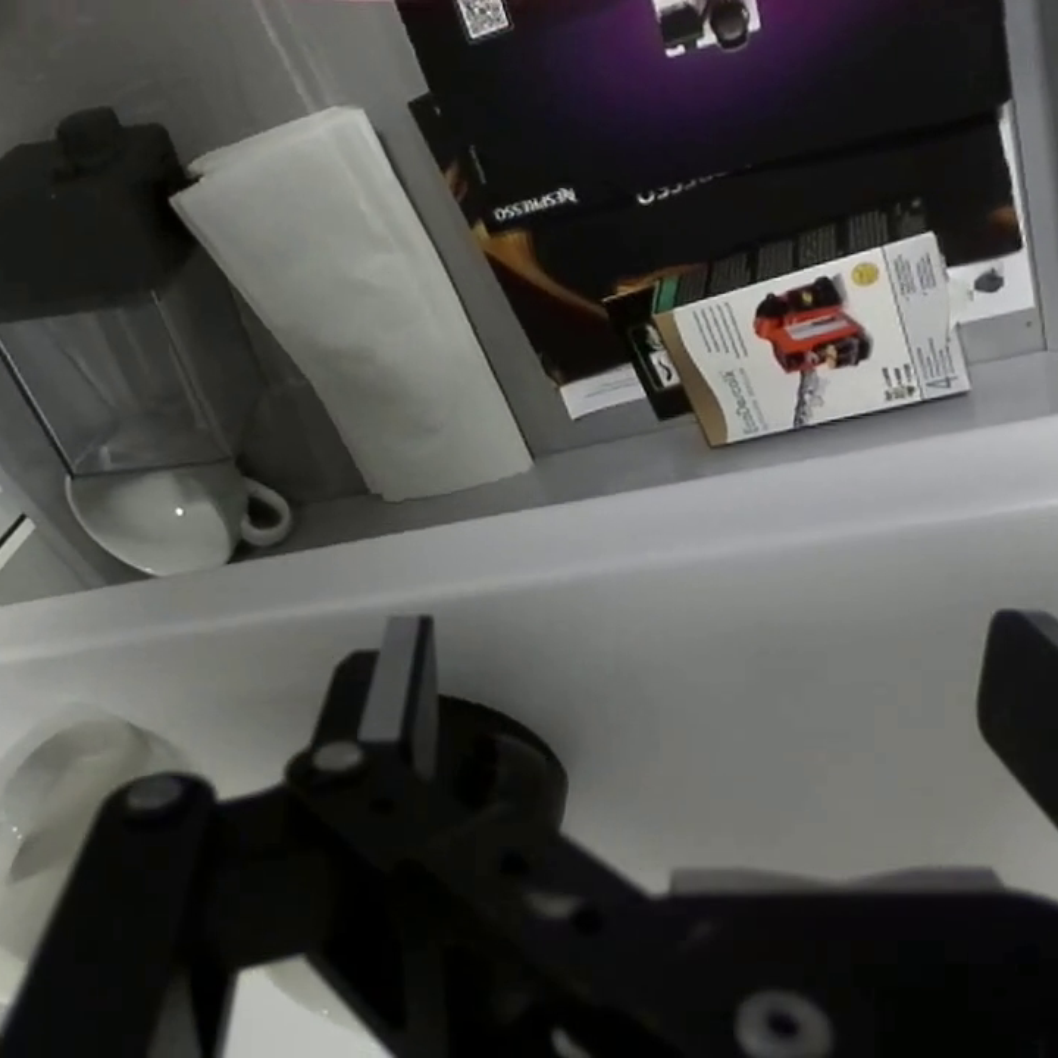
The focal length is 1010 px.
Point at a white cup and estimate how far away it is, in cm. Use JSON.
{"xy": [162, 516], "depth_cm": 59.2}
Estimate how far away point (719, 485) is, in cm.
30.4
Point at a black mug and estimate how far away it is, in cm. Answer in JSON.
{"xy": [510, 772], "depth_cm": 30.9}
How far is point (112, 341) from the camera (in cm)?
45.5
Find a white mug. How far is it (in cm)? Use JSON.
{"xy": [24, 853], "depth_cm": 35.6}
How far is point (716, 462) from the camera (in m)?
0.466
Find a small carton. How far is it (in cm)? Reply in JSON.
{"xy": [816, 338], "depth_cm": 41.0}
